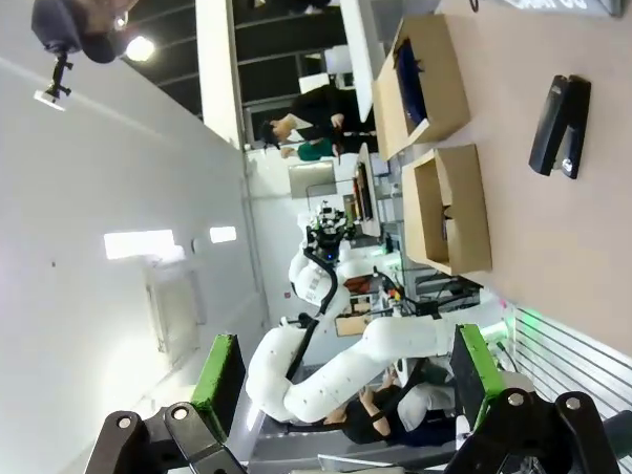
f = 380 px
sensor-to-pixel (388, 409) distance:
275.6 centimeters.
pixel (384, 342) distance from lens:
92.2 centimeters.
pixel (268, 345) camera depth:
108.3 centimeters.
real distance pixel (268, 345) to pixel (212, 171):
399.7 centimeters.
